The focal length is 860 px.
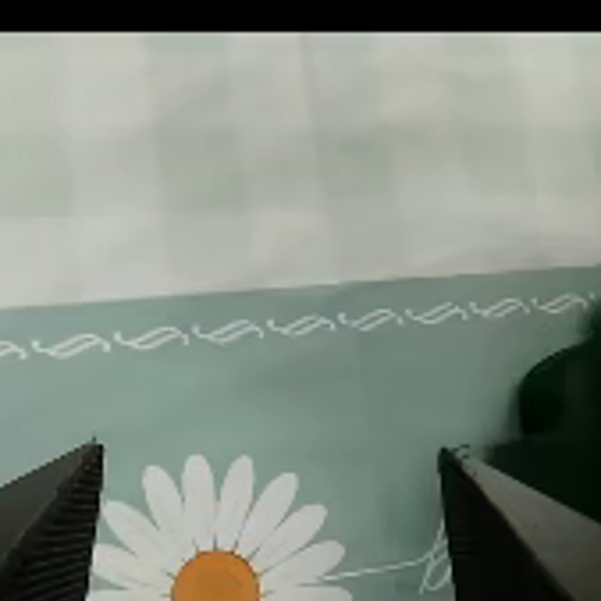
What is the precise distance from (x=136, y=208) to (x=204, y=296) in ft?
0.166

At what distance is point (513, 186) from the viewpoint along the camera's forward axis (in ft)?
1.475

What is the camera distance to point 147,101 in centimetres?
40.3

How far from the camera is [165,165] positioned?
39.7 centimetres

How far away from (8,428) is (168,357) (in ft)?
0.241

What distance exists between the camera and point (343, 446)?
388 millimetres

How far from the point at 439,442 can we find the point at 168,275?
0.148 meters

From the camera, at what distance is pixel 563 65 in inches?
18.85

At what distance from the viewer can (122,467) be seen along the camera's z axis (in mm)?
357

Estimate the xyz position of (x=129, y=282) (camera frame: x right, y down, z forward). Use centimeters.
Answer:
(-7.6, -0.8, 37.9)

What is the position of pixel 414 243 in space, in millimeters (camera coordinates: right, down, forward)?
(56, -28, 425)

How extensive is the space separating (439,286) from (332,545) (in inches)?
5.37

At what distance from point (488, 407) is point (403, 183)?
119 mm

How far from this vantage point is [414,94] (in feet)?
1.463

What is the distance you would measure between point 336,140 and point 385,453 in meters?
0.155

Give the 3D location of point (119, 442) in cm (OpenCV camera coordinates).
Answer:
(-7.7, 6.1, 36.0)

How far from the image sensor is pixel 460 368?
1.361ft

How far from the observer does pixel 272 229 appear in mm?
405
